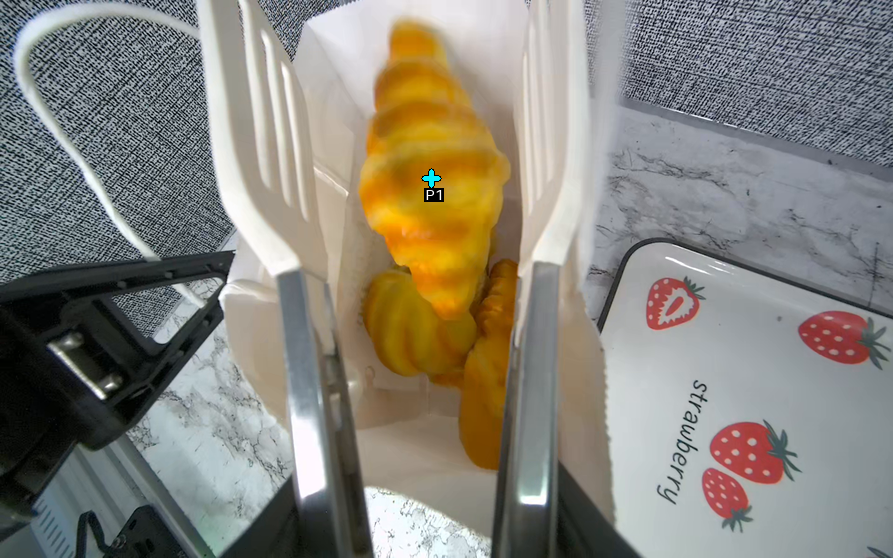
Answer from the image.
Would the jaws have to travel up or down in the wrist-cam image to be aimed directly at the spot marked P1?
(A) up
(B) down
A
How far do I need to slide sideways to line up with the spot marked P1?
Right 0.001 m
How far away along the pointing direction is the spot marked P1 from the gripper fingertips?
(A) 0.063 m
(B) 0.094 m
B
